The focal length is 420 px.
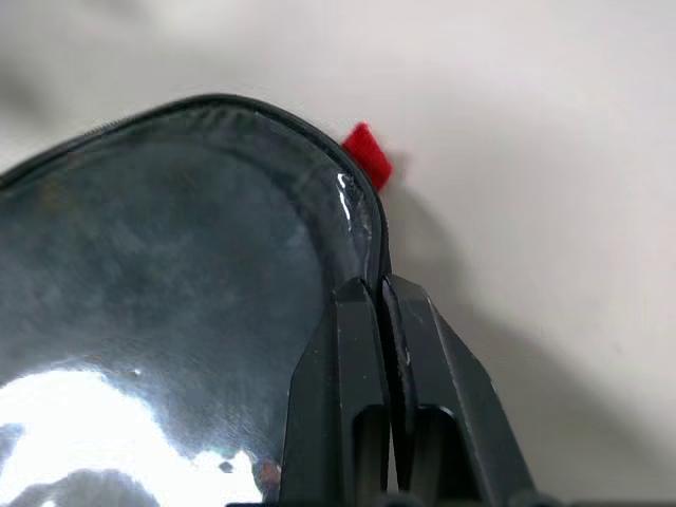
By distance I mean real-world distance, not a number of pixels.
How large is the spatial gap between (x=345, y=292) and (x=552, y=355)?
7.5cm

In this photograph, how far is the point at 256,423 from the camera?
101mm

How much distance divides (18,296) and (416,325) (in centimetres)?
14.0

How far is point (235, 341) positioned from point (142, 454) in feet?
0.12

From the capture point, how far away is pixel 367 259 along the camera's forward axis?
0.10 metres

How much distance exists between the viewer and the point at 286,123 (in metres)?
0.14

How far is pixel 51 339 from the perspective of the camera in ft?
0.42

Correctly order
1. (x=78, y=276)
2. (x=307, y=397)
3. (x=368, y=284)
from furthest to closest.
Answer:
(x=78, y=276)
(x=368, y=284)
(x=307, y=397)

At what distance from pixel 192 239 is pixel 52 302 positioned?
52 millimetres

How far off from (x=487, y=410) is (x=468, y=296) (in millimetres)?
72

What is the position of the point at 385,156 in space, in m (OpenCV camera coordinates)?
(0.019, -0.037, 0.155)

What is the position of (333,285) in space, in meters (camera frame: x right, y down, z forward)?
(0.000, 0.008, 0.112)

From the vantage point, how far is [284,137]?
0.14 m

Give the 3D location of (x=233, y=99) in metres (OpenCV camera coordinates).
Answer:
(-0.036, -0.057, 0.152)

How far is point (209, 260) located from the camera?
0.13m

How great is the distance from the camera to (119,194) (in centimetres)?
15.0

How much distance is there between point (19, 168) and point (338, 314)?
0.17 meters

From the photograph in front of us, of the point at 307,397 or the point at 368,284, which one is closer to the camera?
the point at 307,397

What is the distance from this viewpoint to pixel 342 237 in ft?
0.38

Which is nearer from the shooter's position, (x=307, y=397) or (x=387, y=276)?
(x=307, y=397)

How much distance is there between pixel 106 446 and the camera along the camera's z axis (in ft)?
0.36

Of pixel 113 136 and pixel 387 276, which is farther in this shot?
pixel 113 136

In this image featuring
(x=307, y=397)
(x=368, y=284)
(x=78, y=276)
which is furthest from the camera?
(x=78, y=276)
